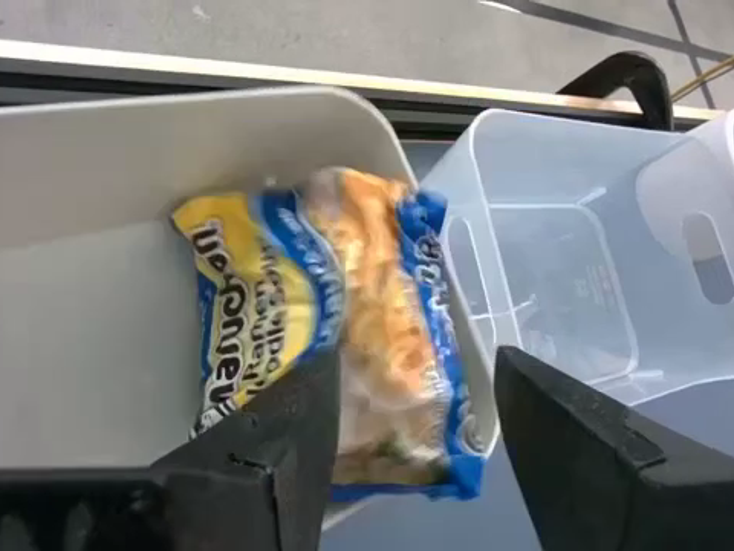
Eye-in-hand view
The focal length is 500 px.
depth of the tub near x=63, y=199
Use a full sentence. The estimated depth of the tub near x=63, y=199 from the camera is 0.167 m.
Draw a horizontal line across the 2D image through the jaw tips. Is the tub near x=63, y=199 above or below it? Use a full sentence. In the 2D image, the tub near x=63, y=199 is above the jaw tips.
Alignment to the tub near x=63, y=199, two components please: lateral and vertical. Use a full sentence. The sideways and vertical offset from the gripper's axis to the tub near x=63, y=199 is 0.116 m to the left and 0.024 m up.
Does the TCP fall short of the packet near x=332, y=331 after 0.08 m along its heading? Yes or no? no
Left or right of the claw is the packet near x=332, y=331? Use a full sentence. From the hand's current position, the packet near x=332, y=331 is to the left.
